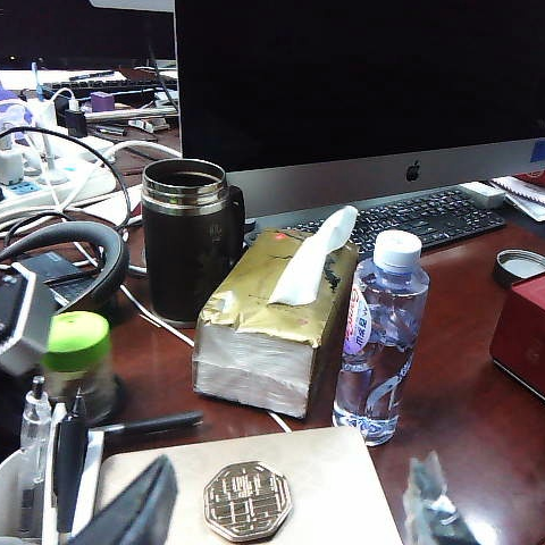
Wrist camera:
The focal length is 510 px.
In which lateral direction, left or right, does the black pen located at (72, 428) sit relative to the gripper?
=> left
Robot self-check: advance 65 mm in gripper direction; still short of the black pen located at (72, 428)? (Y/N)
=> Y
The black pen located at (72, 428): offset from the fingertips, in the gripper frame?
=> left 13 cm, down 13 cm, forward 12 cm
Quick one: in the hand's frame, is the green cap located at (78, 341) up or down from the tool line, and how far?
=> down 16 cm
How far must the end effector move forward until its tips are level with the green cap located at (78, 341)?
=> 24 cm
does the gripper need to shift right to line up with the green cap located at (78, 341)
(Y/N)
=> N
